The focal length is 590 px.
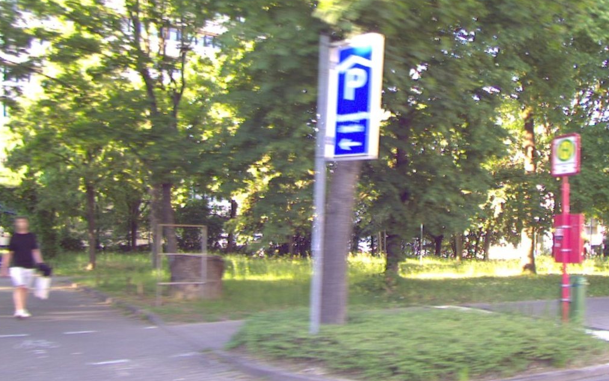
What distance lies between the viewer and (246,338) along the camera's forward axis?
23.7ft

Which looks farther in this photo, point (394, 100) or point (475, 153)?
point (475, 153)

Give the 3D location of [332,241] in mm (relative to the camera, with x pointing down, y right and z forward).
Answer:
(603, 344, 7241)

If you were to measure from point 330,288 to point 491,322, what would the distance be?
2136mm

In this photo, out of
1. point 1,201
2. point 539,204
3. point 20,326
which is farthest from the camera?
point 1,201

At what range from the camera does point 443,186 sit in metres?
13.2

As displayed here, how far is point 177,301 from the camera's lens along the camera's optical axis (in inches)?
452

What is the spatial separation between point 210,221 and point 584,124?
3232cm

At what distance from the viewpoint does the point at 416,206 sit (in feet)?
47.6

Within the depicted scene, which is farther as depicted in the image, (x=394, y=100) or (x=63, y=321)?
(x=63, y=321)

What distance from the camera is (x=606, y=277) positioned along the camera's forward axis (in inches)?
790

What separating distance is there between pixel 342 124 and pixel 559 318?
4224 mm

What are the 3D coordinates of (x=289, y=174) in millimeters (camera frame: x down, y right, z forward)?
(-324, -337, 13371)

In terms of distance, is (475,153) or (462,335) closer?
(462,335)

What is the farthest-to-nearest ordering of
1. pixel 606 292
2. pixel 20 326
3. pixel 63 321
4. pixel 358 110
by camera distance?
pixel 606 292, pixel 63 321, pixel 20 326, pixel 358 110

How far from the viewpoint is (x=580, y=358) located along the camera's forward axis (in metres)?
7.42

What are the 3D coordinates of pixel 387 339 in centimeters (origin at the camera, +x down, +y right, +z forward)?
(160, 93, 649)

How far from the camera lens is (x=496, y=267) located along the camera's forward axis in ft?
83.3

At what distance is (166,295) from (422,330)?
7.06m

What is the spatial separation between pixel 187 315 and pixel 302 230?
34.0 m

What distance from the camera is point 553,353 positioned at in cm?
734

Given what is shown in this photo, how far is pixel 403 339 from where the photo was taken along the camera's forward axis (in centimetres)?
646

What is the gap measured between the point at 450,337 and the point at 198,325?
4393 millimetres
